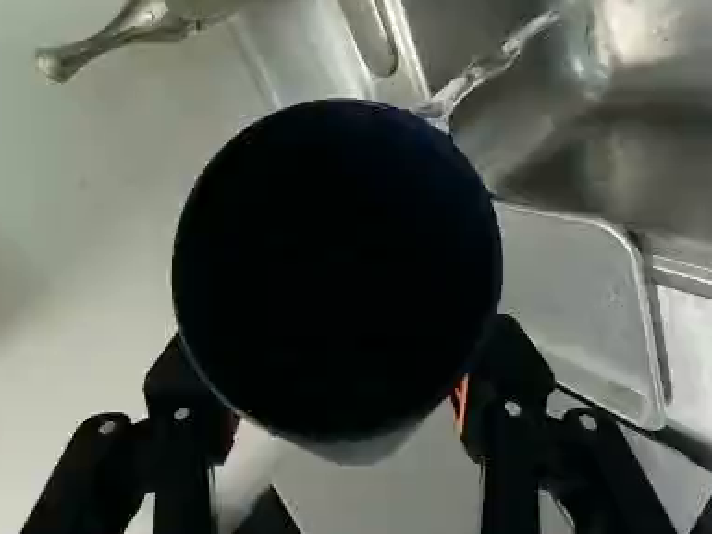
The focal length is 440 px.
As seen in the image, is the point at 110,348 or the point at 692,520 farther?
the point at 110,348

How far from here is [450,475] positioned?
0.47 metres

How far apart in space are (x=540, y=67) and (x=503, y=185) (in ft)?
0.52

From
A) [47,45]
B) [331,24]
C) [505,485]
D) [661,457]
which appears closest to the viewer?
[505,485]

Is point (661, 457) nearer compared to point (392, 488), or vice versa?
point (661, 457)

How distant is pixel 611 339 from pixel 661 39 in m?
0.28

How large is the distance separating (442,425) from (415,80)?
1.211ft

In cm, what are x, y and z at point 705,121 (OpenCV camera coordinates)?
(29.5, -12.4, 36.7)

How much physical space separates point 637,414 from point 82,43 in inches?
21.77

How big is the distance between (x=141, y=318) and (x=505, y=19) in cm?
49.2

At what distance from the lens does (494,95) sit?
1.462 feet

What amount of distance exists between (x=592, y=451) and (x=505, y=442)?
21 millimetres

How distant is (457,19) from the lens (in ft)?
1.31

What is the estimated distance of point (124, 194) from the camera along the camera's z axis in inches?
17.22

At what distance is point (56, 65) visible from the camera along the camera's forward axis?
266 mm

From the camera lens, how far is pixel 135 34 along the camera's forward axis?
1.017ft

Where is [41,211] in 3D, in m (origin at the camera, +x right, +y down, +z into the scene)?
(-0.292, -0.052, 0.402)

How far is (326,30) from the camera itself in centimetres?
46.3

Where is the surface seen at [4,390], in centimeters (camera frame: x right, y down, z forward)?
(-33.7, 11.8, 42.9)

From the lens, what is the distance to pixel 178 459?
0.12 metres

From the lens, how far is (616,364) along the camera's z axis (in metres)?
0.44

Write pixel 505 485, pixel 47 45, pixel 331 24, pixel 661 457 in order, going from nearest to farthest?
pixel 505 485 → pixel 47 45 → pixel 661 457 → pixel 331 24

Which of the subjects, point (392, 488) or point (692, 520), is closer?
point (692, 520)
